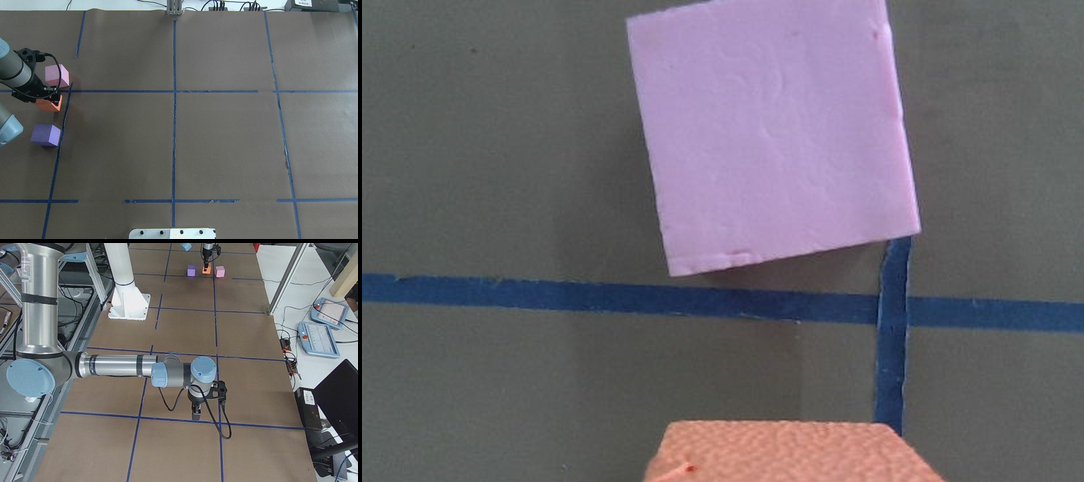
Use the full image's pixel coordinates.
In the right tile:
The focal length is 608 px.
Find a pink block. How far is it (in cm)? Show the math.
Location: (771, 121)
Edges: (647, 145), (901, 101)
Size in pixels = sqrt((901 - 647)**2 + (145 - 101)**2) = 258 px
Actual size ~ 5.4 cm
Depth = focal length * actual size / size in pixels = 608 * 5.4 / 258 = 12.7 cm
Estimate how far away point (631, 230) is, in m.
0.180
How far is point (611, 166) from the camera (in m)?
0.180
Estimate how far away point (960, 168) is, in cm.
17.6
